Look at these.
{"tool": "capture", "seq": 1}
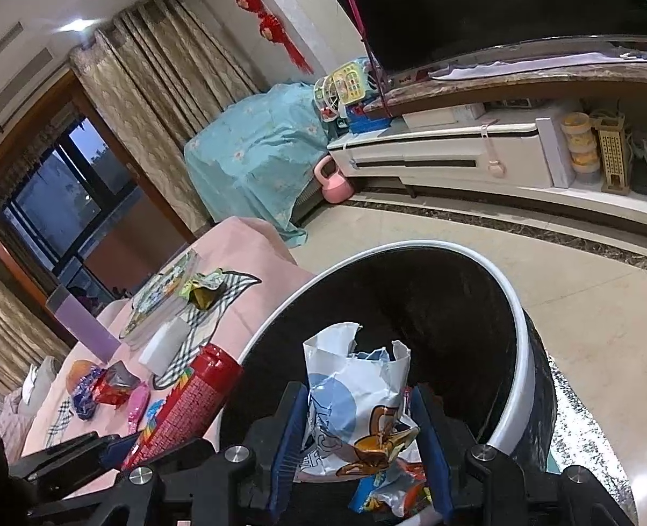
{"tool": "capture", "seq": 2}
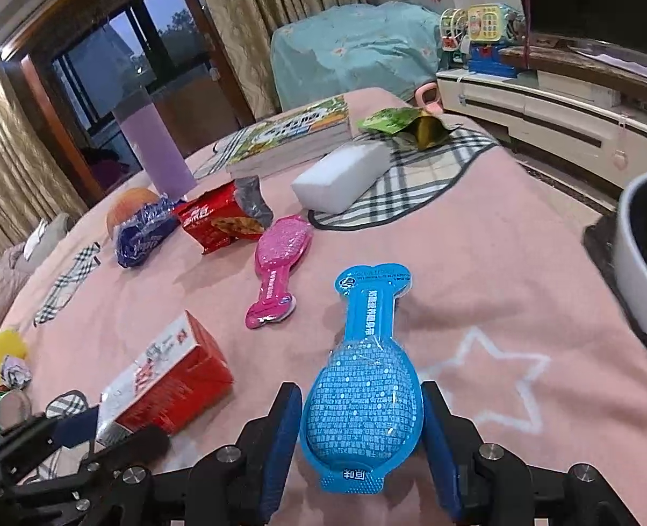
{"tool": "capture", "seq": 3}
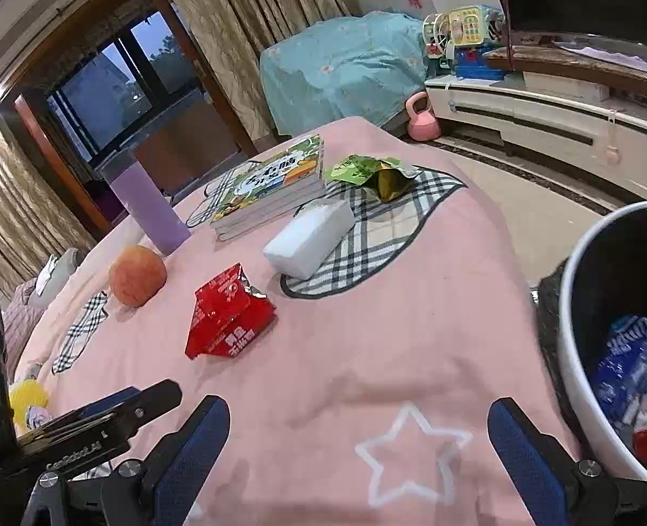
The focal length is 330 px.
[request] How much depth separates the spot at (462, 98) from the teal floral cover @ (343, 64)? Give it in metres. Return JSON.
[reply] {"estimate_m": 0.257}
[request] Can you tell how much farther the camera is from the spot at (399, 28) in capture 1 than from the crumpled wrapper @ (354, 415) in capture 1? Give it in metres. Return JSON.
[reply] {"estimate_m": 0.878}
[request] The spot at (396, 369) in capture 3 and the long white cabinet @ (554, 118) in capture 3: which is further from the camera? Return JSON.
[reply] {"estimate": "long white cabinet @ (554, 118) in capture 3"}
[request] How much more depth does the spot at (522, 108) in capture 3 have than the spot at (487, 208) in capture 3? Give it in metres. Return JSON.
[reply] {"estimate_m": 0.661}
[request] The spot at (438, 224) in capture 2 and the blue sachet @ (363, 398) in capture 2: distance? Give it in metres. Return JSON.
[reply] {"estimate_m": 0.142}
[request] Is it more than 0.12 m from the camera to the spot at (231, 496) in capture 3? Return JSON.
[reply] {"estimate": true}
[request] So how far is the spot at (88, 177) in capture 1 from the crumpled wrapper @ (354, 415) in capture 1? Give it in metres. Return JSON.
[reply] {"estimate_m": 4.236}
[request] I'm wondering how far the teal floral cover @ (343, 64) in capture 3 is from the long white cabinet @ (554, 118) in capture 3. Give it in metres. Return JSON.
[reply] {"estimate_m": 1.057}
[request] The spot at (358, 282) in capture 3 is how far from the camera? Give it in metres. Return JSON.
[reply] {"estimate_m": 0.249}
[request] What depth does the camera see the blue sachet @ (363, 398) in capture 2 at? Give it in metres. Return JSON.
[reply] {"estimate_m": 0.100}
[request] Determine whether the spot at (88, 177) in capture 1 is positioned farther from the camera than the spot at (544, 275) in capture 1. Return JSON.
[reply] {"estimate": true}
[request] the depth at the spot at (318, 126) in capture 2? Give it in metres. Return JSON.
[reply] {"estimate_m": 0.388}
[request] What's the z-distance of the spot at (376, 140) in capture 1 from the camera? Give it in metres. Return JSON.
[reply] {"estimate_m": 1.283}
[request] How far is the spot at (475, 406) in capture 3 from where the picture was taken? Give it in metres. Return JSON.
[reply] {"estimate_m": 0.135}
